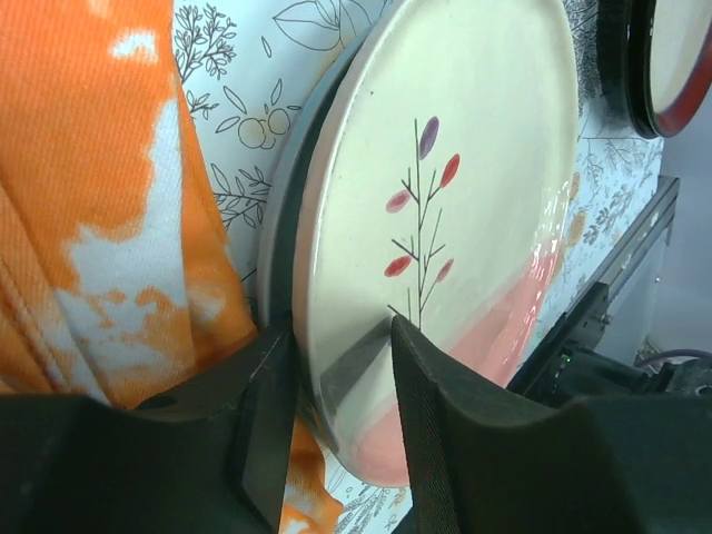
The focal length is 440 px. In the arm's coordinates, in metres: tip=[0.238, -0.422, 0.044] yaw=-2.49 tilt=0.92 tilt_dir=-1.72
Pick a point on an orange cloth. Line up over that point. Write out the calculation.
Orange cloth: pixel (122, 299)
Going straight down, the gripper lands at: (343, 323)
Error right in the picture ≈ -0.068 m
Error up in the picture ≈ 0.027 m
Picture right, in the arm's axes = (cos(yaw), sin(yaw)) = (cos(-2.49), sin(-2.49)) = (-0.795, -0.606)
Picture up, in the arm's axes = (-sin(yaw), cos(yaw)) = (0.606, -0.795)
Move = error right · picture right + error up · picture up = -0.068 · (-0.795, -0.606) + 0.027 · (0.606, -0.795) = (0.070, 0.020) m
Target = tip + move = (0.238, -0.422) + (0.070, 0.020) = (0.308, -0.402) m
Length of the move = √(0.070² + 0.020²) = 0.073 m
Lined up before the move (within 0.02 m)? 0.073 ≥ 0.02, so no
